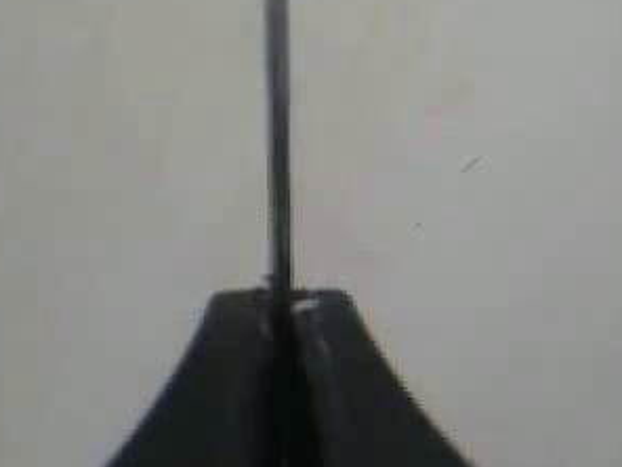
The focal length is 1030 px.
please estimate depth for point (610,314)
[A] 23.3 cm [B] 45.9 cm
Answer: A
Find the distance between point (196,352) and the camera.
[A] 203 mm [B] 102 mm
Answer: B
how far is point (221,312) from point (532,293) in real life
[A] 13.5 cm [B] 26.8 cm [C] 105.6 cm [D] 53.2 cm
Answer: A
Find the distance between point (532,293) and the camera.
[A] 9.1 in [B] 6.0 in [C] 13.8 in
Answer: A
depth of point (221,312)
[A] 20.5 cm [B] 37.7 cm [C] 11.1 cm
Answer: C
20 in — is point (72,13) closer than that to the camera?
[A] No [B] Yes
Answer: B
